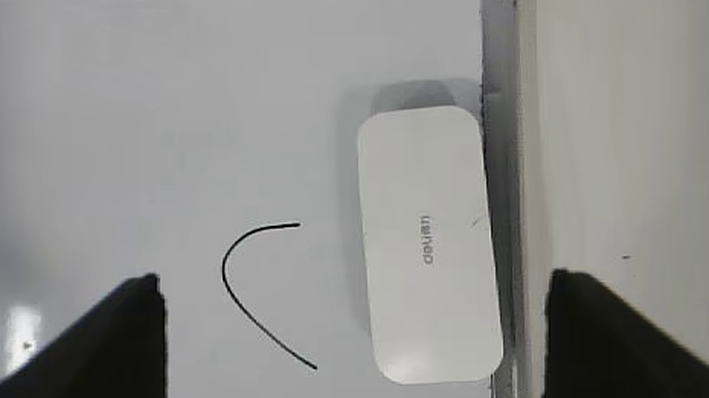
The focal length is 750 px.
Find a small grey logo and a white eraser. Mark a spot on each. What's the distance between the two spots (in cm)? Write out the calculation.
Small grey logo: pixel (424, 220), depth ≈ 38.3 cm
White eraser: pixel (435, 316), depth ≈ 37.4 cm
Difference in the image plane ≈ 4.7 cm
Depth difference = 38.3 − 37.4 = 0.9 cm
Straight-line distance = √(difference in the image plane² + depth difference²) = √(4.7² + 0.9²) = 4.8 cm
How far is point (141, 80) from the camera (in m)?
0.45
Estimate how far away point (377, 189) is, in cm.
39.0
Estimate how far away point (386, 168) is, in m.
0.39
